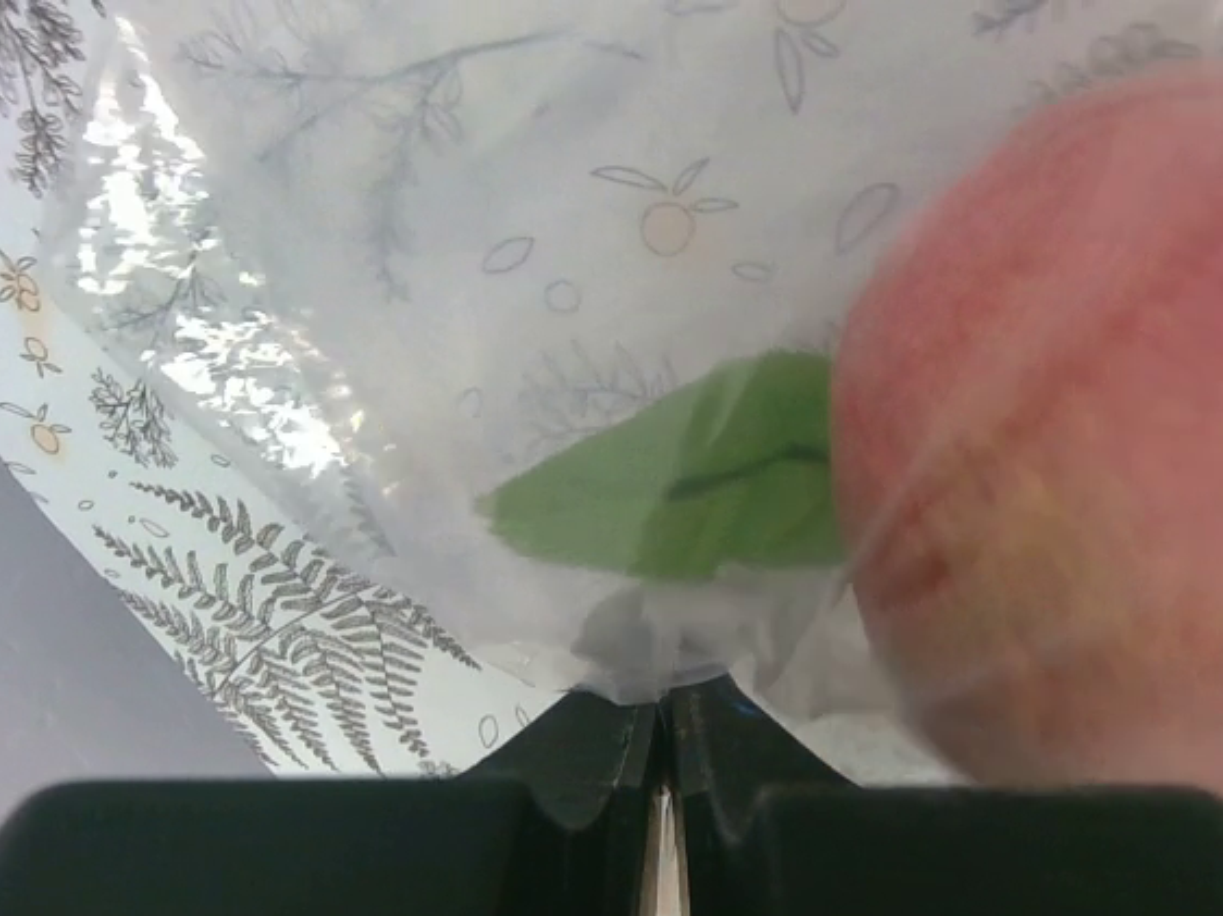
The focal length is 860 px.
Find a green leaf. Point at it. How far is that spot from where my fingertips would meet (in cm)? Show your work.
Where the fingertips would meet: at (667, 633), depth ≈ 14.9 cm
Green leaf: at (714, 479), depth ≈ 14.7 cm
Forward = object depth − fingertip depth = 14.7 − 14.9 = -0.2 cm
Right of the fingertips ≈ 0.8 cm
Down from the fingertips ≈ -2.7 cm
Total distance = √(forward² + right² + down²) = √((-0.2)² + 0.8² + (-2.7)²) = 2.8 cm
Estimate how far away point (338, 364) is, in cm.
16.5
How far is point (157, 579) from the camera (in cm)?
22.8
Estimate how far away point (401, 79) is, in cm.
13.0
